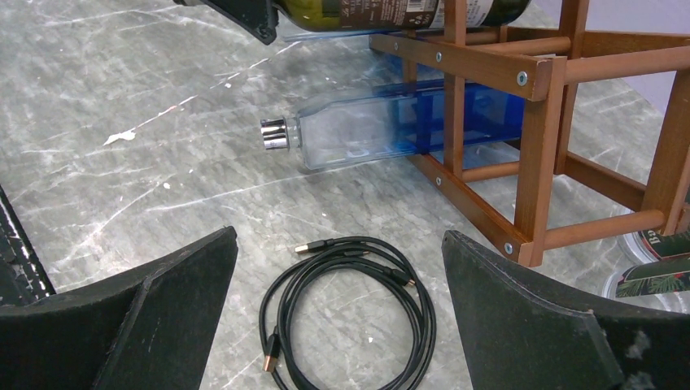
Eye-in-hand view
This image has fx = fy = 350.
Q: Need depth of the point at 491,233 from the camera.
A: 9.6 inches.
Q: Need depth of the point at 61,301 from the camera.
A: 3.0 inches.
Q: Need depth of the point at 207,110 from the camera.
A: 16.4 inches.
